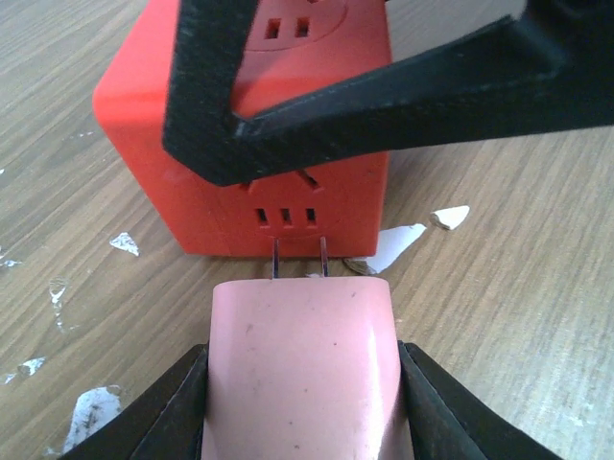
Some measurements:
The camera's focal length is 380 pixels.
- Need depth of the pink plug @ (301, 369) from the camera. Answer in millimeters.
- About 74 millimeters.
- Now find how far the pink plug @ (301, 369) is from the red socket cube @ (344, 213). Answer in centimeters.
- About 3.8 centimeters.
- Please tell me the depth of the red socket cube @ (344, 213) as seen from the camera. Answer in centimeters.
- About 9.3 centimeters.
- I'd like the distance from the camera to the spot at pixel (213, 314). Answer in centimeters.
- About 8.5 centimeters.
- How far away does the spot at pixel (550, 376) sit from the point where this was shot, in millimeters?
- About 96 millimeters.
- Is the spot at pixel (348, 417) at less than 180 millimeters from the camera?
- Yes.
